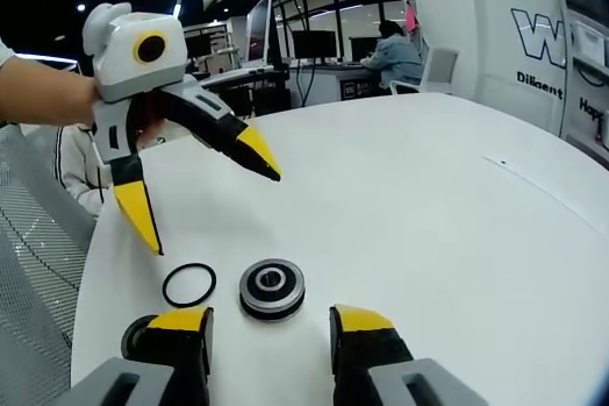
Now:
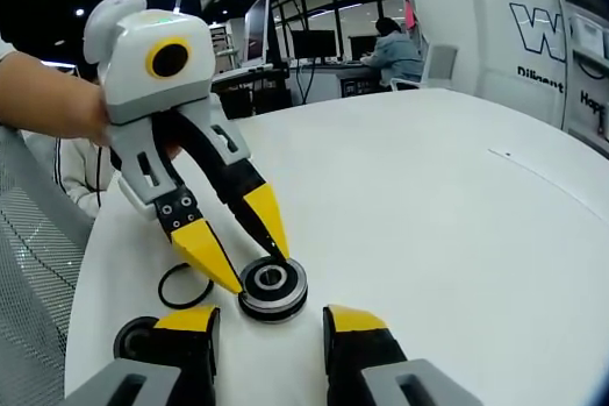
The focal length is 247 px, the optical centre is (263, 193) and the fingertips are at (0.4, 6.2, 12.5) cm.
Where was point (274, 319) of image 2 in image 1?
[272, 319]
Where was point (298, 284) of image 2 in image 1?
[296, 286]
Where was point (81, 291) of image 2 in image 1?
[86, 290]
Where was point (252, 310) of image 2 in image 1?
[253, 309]
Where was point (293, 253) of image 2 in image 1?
[291, 256]
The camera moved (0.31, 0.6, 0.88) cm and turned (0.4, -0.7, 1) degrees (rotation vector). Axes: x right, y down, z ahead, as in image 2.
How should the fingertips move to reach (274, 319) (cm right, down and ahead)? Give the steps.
Match in image 1: (272, 319)
Lens distortion: too large to triangulate
Estimated depth ≈ 13.2 cm
Right of the camera ≈ 0.6 cm
Down from the camera ≈ 7.4 cm
From the fingertips = (right, down, depth) − fingertips = (0.6, 7.4, 13.2) − (0.4, 6.2, 12.5) = (0.2, 1.2, 0.7) cm
Is that point where the fingertips would close? maybe
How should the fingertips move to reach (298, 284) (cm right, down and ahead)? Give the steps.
Match in image 1: (296, 286)
Lens distortion: small
Without the rotation = (296, 286) rotated by (-0.4, 0.7, -1) degrees = (301, 288)
Disparity in y = 288 − 284 = 4 px, too small to triangulate
Estimated depth ≈ 13.8 cm
Right of the camera ≈ 2.0 cm
Down from the camera ≈ 5.4 cm
From the fingertips = (right, down, depth) − fingertips = (2.0, 5.4, 13.8) − (0.4, 6.2, 12.5) = (1.6, -0.8, 1.3) cm
Is that point where the fingertips would close? maybe
